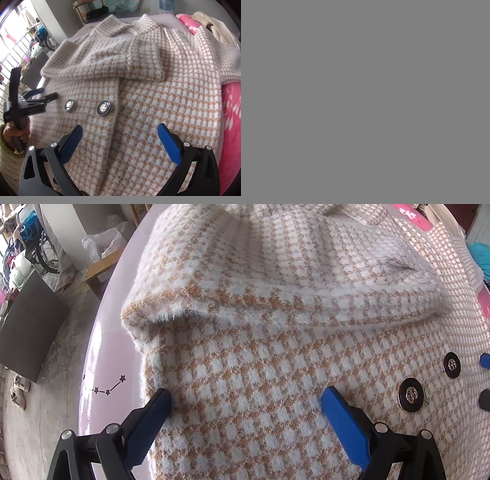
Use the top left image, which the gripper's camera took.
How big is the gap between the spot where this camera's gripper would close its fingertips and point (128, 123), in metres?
0.019

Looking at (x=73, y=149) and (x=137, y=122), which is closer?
(x=73, y=149)

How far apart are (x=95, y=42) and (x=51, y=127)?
0.248 metres

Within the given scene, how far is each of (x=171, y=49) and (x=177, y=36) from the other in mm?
56

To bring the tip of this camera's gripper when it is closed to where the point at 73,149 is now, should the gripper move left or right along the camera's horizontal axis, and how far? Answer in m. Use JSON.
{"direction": "left", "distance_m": 0.050}

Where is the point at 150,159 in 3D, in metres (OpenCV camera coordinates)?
(0.047, 0.091, 0.115)

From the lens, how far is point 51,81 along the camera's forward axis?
0.227m

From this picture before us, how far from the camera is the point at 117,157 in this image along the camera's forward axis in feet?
0.409

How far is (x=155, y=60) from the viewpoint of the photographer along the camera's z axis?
0.153 meters

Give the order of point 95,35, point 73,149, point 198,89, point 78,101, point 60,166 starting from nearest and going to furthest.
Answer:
point 60,166, point 73,149, point 198,89, point 78,101, point 95,35

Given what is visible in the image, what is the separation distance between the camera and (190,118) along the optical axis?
0.360ft

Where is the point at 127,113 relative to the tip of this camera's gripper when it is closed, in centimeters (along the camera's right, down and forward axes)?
(1.2, -1.5, 1.9)

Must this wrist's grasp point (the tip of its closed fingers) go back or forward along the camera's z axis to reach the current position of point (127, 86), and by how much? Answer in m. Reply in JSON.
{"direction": "forward", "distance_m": 0.038}

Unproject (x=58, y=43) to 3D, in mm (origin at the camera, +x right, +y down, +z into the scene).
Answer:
(-1098, -1011, 1166)

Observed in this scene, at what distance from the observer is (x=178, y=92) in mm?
133

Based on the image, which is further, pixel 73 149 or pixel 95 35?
pixel 95 35

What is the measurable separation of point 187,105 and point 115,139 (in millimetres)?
129

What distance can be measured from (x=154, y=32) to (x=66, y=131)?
1.117 feet

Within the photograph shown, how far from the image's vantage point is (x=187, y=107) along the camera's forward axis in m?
0.119

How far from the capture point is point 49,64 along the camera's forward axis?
0.221 meters

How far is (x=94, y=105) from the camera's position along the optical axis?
15.9 cm

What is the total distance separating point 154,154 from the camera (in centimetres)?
11.7

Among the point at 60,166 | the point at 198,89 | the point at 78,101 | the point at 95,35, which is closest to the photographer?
the point at 60,166

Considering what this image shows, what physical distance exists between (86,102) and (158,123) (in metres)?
0.130

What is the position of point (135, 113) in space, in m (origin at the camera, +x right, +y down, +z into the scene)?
(0.025, 0.021, 0.144)

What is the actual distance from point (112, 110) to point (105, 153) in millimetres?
71

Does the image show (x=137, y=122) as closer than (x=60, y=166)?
No
